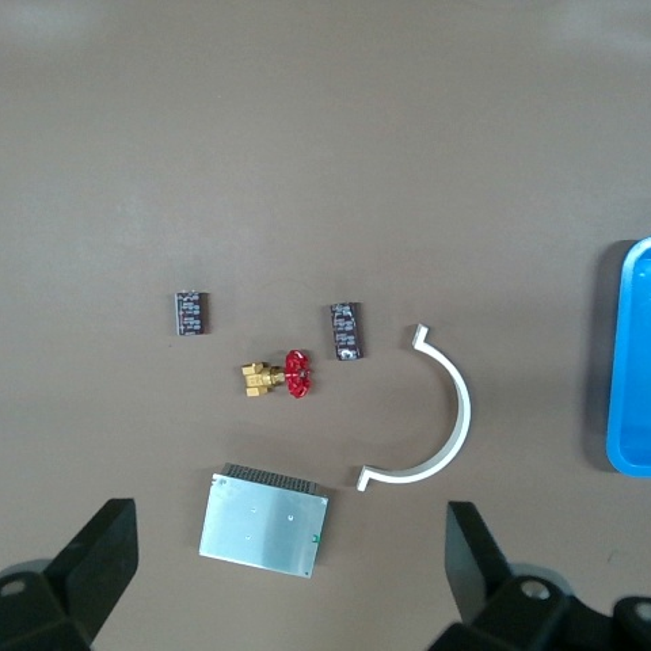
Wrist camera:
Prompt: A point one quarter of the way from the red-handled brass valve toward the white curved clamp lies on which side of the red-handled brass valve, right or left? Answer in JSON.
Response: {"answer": "right"}

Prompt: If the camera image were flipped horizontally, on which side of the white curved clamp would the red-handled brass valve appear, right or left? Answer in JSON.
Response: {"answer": "right"}

